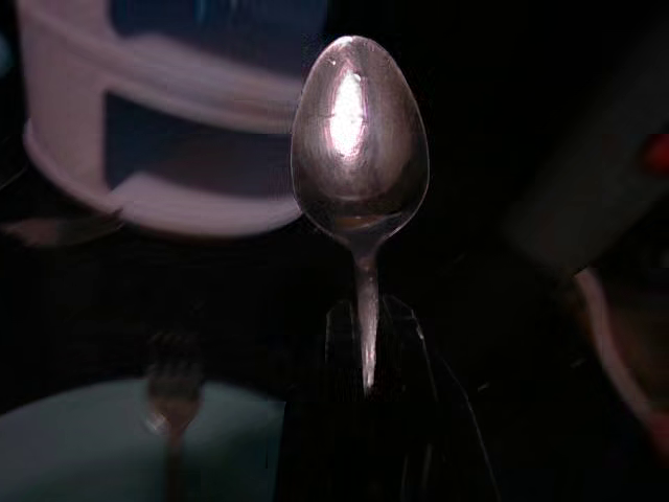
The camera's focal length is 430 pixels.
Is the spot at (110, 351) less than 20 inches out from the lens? yes
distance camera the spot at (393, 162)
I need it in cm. That's 11.8 centimeters.
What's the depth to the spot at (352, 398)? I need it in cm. I'd say 7.4 centimeters.
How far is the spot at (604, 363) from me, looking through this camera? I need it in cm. 35.9 centimeters or so.
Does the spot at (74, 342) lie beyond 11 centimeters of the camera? yes
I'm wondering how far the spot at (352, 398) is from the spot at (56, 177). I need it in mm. Looks like 290 millimeters.
